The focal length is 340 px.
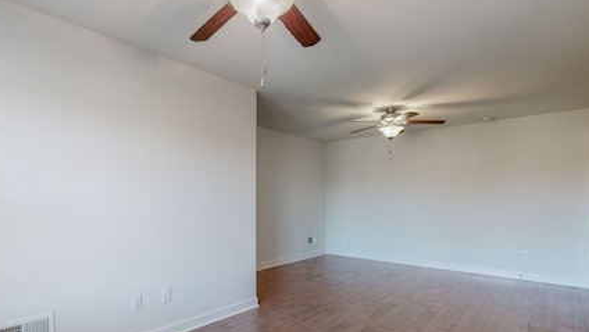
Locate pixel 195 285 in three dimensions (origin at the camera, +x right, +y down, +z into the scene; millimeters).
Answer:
(-996, 1191, 3162)

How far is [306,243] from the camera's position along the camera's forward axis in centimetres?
699

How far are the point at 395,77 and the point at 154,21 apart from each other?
2.40m

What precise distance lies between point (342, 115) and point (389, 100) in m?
0.90

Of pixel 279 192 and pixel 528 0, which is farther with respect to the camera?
pixel 279 192

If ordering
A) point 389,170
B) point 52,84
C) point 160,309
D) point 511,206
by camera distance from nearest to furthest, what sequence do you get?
1. point 52,84
2. point 160,309
3. point 511,206
4. point 389,170

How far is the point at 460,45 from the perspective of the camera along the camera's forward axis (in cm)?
305

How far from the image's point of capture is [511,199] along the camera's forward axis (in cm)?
590

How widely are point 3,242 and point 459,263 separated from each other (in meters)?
6.47

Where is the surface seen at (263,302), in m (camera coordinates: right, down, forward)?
(-0.40, 1.69, 4.01)

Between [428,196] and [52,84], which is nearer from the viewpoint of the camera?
[52,84]

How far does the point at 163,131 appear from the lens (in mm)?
3017

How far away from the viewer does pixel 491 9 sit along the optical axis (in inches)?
100

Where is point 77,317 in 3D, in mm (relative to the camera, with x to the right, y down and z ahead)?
(-1642, 1141, 2259)

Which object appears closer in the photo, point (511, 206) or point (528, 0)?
point (528, 0)

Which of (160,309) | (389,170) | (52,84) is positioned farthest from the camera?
(389,170)

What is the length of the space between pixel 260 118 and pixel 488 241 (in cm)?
427

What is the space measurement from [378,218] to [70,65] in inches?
235

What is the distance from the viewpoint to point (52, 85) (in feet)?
7.53

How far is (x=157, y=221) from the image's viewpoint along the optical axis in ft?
9.49

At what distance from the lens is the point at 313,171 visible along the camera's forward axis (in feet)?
24.1

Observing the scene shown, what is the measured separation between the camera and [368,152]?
7.24 meters

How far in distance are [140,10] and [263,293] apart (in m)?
3.52
